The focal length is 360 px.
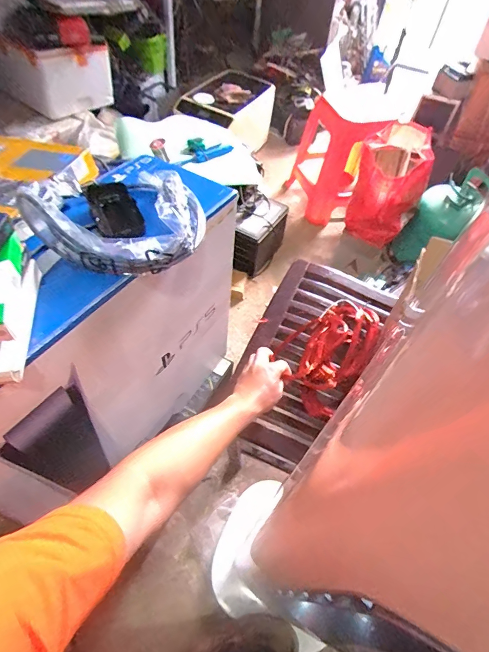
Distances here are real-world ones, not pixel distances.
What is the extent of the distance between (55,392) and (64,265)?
13.9 cm

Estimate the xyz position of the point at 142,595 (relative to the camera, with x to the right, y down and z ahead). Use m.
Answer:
(-0.242, 0.639, 0.847)

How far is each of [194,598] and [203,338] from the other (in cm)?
65.5

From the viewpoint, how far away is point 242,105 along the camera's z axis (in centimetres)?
163.2

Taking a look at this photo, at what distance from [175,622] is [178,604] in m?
0.033

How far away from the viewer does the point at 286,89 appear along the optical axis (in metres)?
1.967

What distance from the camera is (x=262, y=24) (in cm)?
195.5

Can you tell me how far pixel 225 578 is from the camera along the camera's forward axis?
872 millimetres

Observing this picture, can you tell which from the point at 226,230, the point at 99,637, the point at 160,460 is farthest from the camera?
the point at 99,637

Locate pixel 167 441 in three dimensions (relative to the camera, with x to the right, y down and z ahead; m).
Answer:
(-0.096, 0.144, 0.447)

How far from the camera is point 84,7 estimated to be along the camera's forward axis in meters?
1.360

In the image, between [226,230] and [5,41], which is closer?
[226,230]

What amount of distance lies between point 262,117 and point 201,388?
1511 millimetres

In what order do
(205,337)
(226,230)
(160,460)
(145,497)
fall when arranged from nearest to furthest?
(145,497)
(160,460)
(226,230)
(205,337)

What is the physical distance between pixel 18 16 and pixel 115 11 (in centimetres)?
33.5

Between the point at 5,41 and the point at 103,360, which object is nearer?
the point at 103,360

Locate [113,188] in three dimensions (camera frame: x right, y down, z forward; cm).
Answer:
(-16.9, -17.6, 46.0)

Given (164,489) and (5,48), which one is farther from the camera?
(5,48)

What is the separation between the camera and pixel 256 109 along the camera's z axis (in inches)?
66.27

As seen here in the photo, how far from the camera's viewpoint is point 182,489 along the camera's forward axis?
434mm

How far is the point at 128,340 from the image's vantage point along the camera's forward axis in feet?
1.475

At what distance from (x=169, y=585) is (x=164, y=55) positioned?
6.719 ft

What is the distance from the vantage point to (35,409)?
36.2 centimetres
